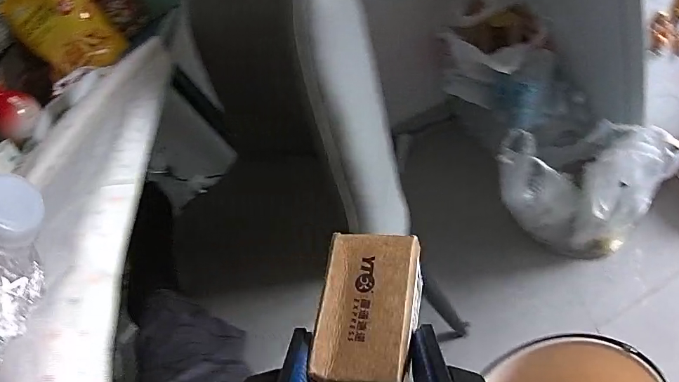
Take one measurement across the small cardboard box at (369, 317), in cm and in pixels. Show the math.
Physical size ≈ 2.7 cm
Endpoints: (318, 309), (416, 325)
Apparent size = √((416 - 318)² + (325 - 309)²) = 99 px
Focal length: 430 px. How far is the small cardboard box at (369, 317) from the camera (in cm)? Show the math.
Depth = focal length · physical size / apparent size = 430 · 2.7 / 99 = 11.7 cm
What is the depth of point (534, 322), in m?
0.83
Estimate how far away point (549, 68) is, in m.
0.85
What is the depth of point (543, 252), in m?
0.92
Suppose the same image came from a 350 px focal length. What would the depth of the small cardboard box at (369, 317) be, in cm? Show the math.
Depth = focal length · physical size / apparent size = 350 · 2.7 / 99 = 9.5 cm
